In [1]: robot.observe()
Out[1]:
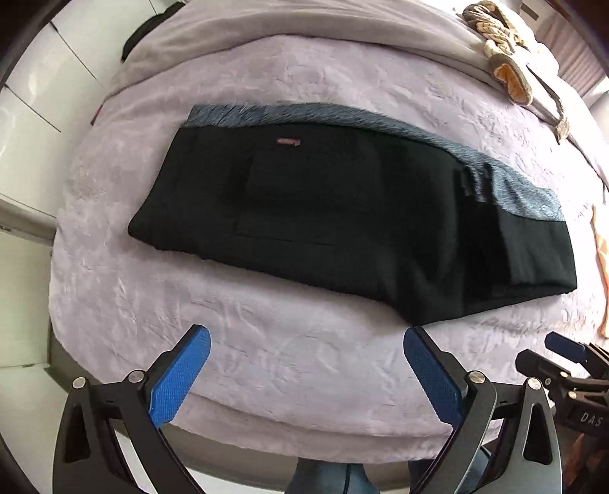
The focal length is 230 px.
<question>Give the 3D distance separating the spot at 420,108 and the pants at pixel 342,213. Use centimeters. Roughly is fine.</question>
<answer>21</answer>
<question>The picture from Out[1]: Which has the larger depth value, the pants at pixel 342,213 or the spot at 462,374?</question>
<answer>pants at pixel 342,213</answer>
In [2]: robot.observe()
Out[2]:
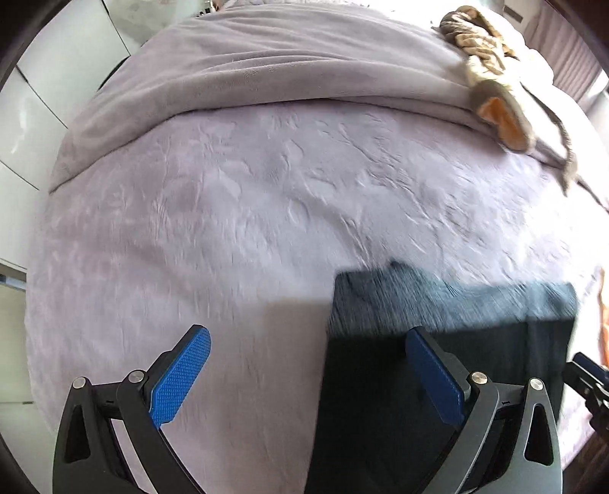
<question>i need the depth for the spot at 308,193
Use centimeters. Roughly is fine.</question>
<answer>21</answer>
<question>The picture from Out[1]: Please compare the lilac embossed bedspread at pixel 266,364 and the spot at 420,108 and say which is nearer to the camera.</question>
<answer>lilac embossed bedspread at pixel 266,364</answer>
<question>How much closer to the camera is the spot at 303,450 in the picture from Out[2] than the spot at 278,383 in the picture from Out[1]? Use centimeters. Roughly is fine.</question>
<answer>6</answer>
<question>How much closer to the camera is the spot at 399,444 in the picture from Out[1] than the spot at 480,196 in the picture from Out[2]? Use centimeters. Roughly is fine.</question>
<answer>3</answer>
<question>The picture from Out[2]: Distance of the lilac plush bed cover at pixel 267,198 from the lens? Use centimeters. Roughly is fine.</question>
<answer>21</answer>
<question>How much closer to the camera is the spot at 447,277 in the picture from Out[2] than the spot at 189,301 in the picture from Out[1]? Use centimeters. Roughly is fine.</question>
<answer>3</answer>
